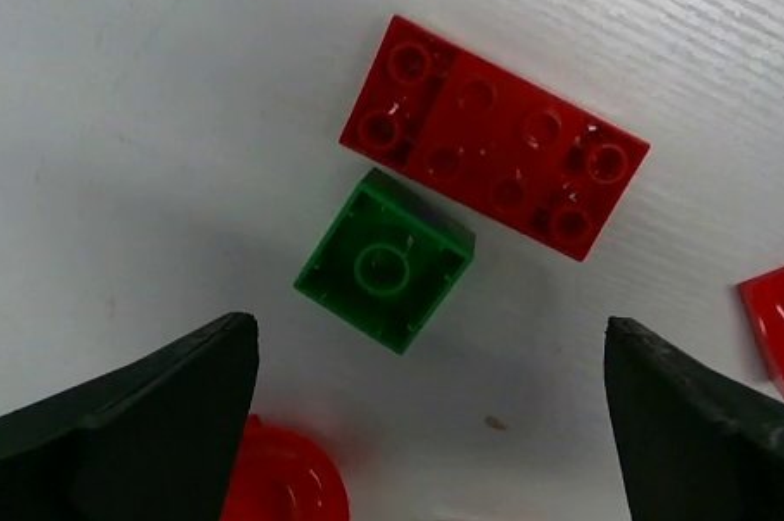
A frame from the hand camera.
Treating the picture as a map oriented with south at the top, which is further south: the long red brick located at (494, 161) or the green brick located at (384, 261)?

the long red brick

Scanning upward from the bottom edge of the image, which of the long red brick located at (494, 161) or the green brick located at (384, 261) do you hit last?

the long red brick

